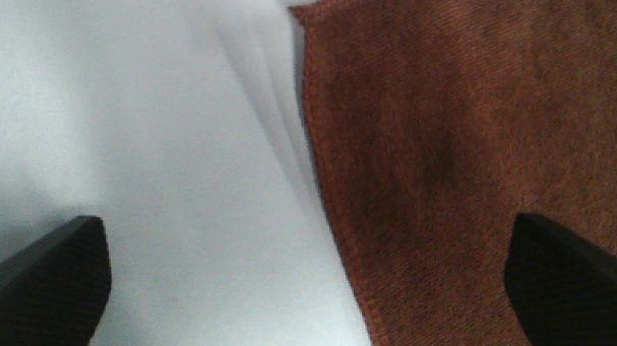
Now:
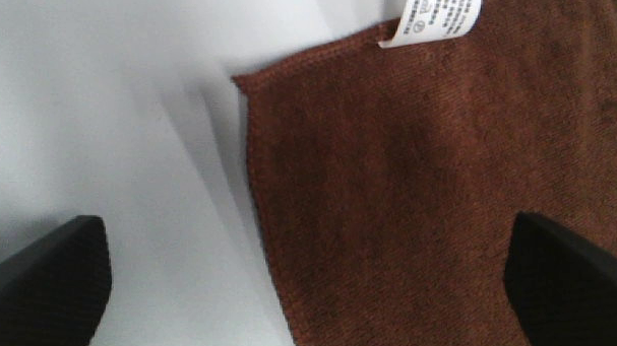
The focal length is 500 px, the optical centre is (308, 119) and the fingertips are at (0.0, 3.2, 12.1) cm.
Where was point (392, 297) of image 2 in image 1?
[445, 238]
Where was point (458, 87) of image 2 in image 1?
[520, 24]
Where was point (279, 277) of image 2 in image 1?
[333, 214]
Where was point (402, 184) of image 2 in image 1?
[457, 124]
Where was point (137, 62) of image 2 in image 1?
out of view
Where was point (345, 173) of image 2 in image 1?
[399, 111]
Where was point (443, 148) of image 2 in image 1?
[501, 88]
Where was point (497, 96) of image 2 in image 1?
[560, 34]
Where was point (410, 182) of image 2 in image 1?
[465, 123]
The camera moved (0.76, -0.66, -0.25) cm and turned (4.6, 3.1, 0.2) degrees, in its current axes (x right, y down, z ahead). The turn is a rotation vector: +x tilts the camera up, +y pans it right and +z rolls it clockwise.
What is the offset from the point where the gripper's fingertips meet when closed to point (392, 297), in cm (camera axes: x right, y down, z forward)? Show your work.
Match in image 1: (445, 238)
Lens distortion: small
With the camera's turn undone = (445, 238) rotated by (-4.6, -3.1, -0.2) degrees = (420, 279)
Disparity in x = 420 - 392 = 28 px
Pixels from centre = 420 - 308 = 112 px
Depth = (focal length * move right - pixels from centre * move ahead) / disparity = (500 * 0.76 - 112 * (-0.25)) / 28 = (380 - (-28)) / 28 = 408 / 28 = 14.6 cm
Right of the camera = (x - centre x) * depth / focal length = (392 - 308) * 14.6 / 500 = 2.5 cm
Down from the camera = (y - centre y) * depth / focal length = (297 - 119) * 14.6 / 500 = 5.2 cm
From the fingertips = (right, down, depth) - fingertips = (2.5, 5.2, 14.6) - (0.0, 3.2, 12.1) = (2.5, 2.0, 2.5) cm
Would closing now pinch that exact spot? no
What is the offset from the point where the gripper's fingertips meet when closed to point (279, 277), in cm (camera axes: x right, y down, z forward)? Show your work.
Match in image 1: (333, 214)
Lens distortion: small
With the camera's turn undone = (333, 214) rotated by (-4.6, -3.1, -0.2) degrees = (307, 256)
Disparity in x = 307 - 279 = 28 px
Pixels from centre = 307 - 308 = -1 px
Depth = (focal length * move right - pixels from centre * move ahead) / disparity = (500 * 0.76 - (-1) * (-0.25)) / 28 = (380 - 0.25) / 28 = 379.75 / 28 = 13.6 cm
Right of the camera = (x - centre x) * depth / focal length = (279 - 308) * 13.6 / 500 = -0.8 cm
Down from the camera = (y - centre y) * depth / focal length = (277 - 119) * 13.6 / 500 = 4.3 cm
From the fingertips = (right, down, depth) - fingertips = (-0.8, 4.3, 13.6) - (0.0, 3.2, 12.1) = (-0.8, 1.1, 1.5) cm
Would closing now pinch that exact spot? maybe
